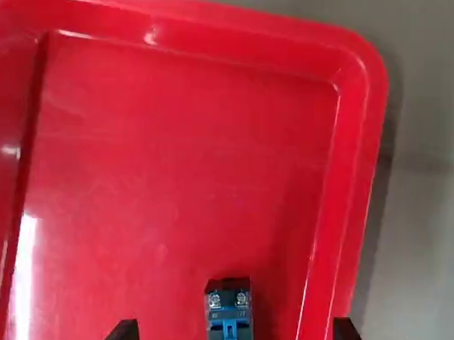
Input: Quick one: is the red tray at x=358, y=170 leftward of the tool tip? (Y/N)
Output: N
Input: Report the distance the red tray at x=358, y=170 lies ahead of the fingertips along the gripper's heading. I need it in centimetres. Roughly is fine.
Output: 6 cm
